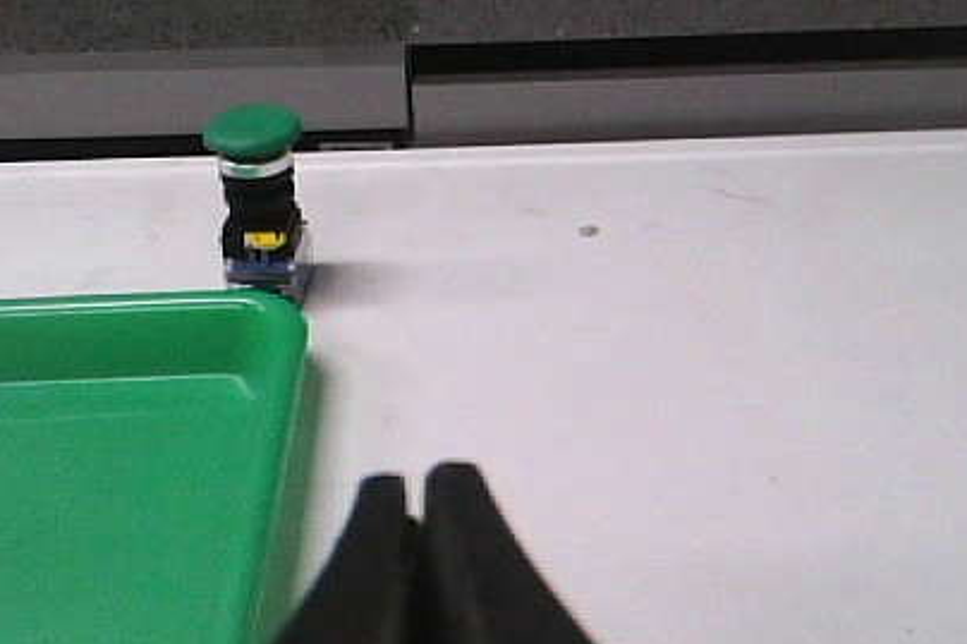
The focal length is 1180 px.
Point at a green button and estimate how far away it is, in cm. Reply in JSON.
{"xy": [245, 132], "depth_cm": 44.9}
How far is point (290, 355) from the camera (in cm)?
41.2
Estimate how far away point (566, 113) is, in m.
0.607
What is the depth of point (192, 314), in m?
0.437
